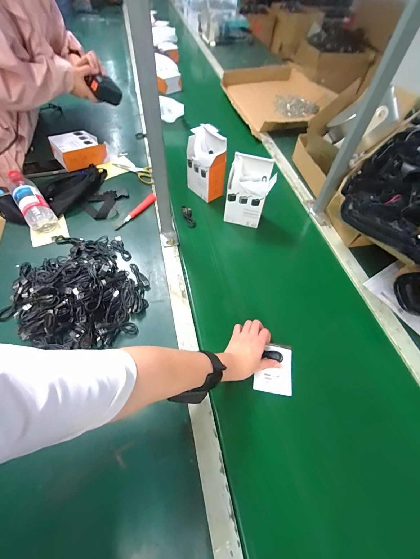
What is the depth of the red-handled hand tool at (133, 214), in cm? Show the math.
Edge pixels: (115, 230), (154, 194)
Physical span across the view ≈ 15.0 cm
Span in pixels = √((154 − 115)² + (230 − 194)²) = 53 px
Focal length ≈ 250 px
Depth = focal length × physical span ÷ span in pixels = 250 × 15.0 ÷ 53 = 70.8 cm
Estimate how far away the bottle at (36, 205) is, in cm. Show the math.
Edge pixels: (9, 171), (50, 232)
Physical span across the view ≈ 19.6 cm
Span in pixels = √((50 − 9)² + (232 − 171)²) = 73 px
Depth = focal length × physical span ÷ span in pixels = 250 × 19.6 ÷ 73 = 67.1 cm
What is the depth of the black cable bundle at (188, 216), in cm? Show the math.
Edge pixels: (184, 206), (192, 228)
Physical span across the view ≈ 6.7 cm
Span in pixels = √((192 − 184)² + (228 − 206)²) = 23 px
Depth = focal length × physical span ÷ span in pixels = 250 × 6.7 ÷ 23 = 72.8 cm
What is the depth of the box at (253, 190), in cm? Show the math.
Edge pixels: (257, 156), (241, 225)
Physical span across the view ≈ 18.7 cm
Span in pixels = √((257 − 241)² + (225 − 156)²) = 71 px
Depth = focal length × physical span ÷ span in pixels = 250 × 18.7 ÷ 71 = 65.8 cm
